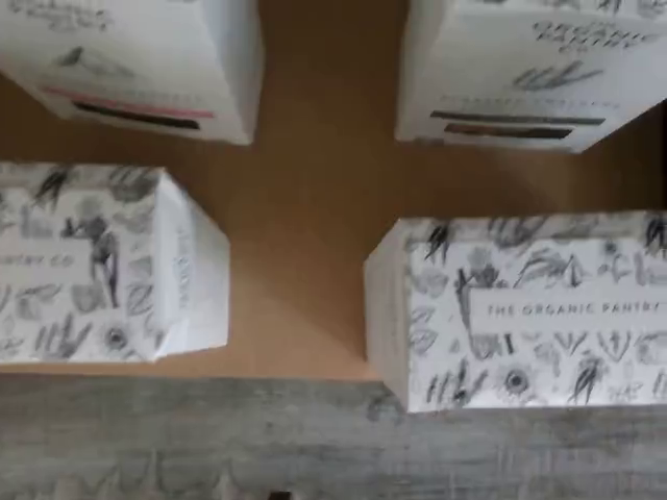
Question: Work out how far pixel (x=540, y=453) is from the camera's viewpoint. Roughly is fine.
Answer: about 46 cm

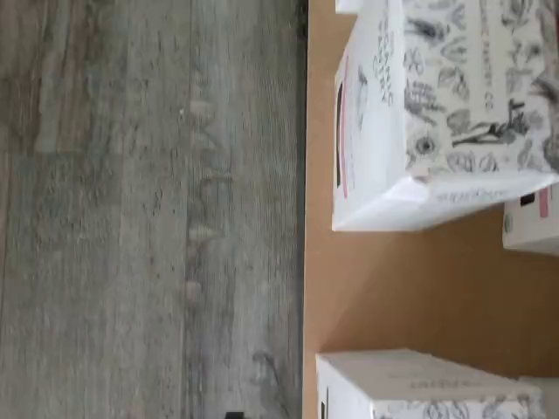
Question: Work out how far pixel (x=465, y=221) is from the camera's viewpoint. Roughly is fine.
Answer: about 39 cm

